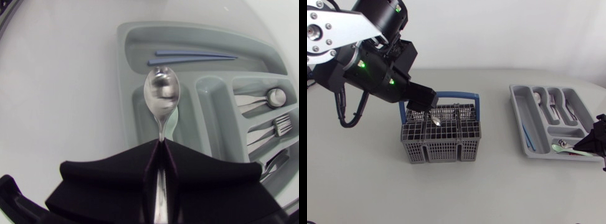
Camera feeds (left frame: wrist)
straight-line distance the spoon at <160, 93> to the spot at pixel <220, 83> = 9.0 cm
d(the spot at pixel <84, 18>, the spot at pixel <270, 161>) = 41.0 cm
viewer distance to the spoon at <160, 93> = 10.0 cm
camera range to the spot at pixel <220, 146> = 15.7 cm
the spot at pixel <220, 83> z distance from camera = 14.7 cm
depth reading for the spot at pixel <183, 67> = 19.1 cm
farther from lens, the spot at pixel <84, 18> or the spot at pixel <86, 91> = The spot at pixel <84, 18>
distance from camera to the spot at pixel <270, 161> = 17.1 cm
